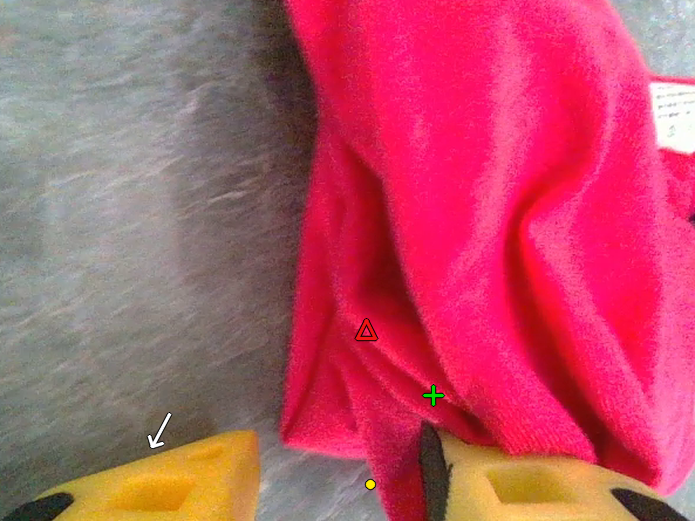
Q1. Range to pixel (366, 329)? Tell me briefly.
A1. 87 mm from the camera.

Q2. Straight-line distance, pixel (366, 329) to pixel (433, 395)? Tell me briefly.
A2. 17 mm

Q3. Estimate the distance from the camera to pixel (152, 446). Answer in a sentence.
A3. Its depth is about 89 mm.

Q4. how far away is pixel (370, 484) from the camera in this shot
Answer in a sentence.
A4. It's 131 mm away.

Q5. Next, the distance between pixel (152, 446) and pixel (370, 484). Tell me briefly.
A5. ~68 mm

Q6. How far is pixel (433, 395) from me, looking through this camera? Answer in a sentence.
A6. It's about 86 mm away.

